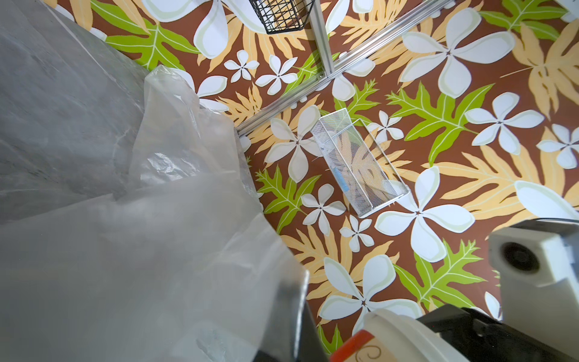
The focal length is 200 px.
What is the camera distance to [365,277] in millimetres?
577

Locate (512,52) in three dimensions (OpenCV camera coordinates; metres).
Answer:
(0.589, -0.313, 0.533)

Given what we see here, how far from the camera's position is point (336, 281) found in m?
0.605

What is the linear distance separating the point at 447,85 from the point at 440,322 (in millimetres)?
632

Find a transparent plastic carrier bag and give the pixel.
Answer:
[125,251]

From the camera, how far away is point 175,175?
33.0cm

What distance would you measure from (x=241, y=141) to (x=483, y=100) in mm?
764

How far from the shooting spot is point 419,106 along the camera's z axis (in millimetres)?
595

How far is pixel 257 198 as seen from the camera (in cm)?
67.9

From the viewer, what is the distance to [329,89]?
718mm

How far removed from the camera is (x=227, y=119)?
1.732ft

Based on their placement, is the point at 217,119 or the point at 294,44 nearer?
the point at 217,119

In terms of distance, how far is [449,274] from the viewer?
506mm

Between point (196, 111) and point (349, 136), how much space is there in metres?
0.453

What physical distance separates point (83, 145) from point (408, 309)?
2.408ft

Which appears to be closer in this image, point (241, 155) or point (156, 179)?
point (156, 179)

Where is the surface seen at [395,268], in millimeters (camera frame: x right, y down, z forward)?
(292, 228, 553)

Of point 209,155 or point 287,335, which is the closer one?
point 287,335
